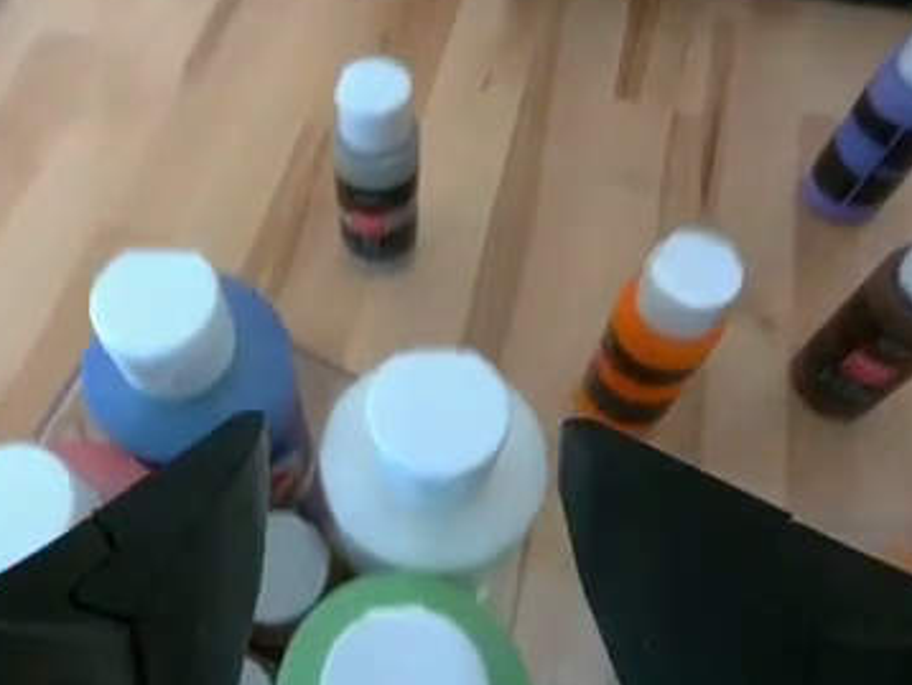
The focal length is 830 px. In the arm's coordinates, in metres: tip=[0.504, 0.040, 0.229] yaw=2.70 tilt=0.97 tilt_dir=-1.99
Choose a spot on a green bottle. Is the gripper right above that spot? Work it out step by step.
Green bottle: at (398, 668)
Spot straight below the gripper: (405, 584)
Gap right in the image ≈ -0.002 m
Gap up in the image ≈ -0.019 m
Image right, in the arm's axes = (cos(yaw), sin(yaw)) = (cos(2.70), sin(2.70)) = (-0.904, 0.427)
Image up, in the arm's axes = (-sin(yaw), cos(yaw)) = (-0.427, -0.904)
Move = gap right × image right + gap up × image up = -0.002 × (-0.904, 0.427) + (-0.019) × (-0.427, -0.904) = (0.010, 0.016) m
Goal = tip + move = (0.504, 0.040) + (0.010, 0.016) = (0.514, 0.056) m
Distance to move = √(0.010² + 0.016²) = 0.019 m
Lined up (within 0.02 m)? 0.019 < 0.02, so yes
